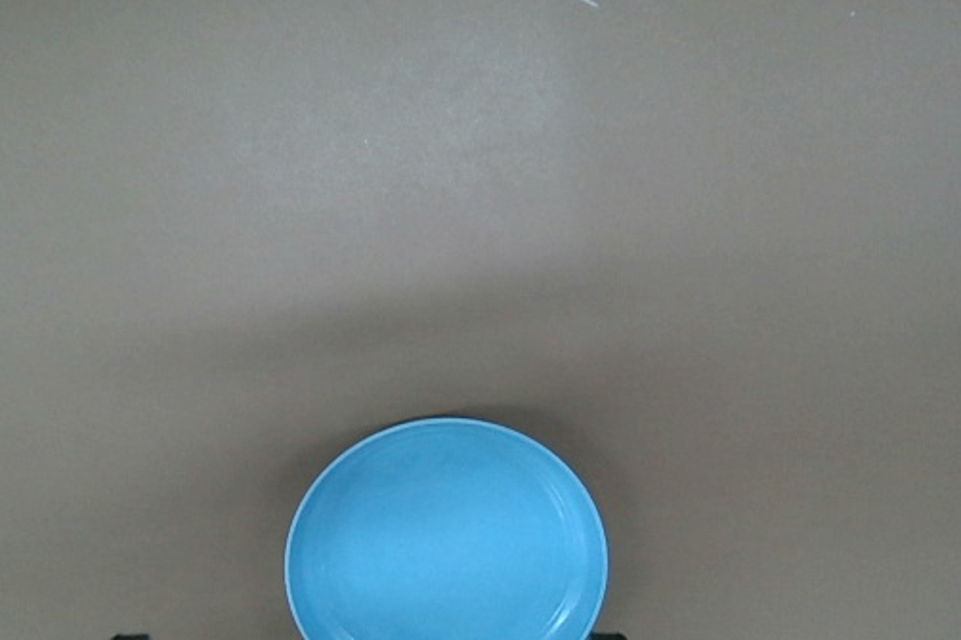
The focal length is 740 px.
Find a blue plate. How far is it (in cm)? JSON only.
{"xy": [448, 553], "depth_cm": 47.5}
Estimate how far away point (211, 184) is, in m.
0.43
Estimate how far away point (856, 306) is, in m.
0.45
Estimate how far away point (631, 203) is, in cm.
43.8
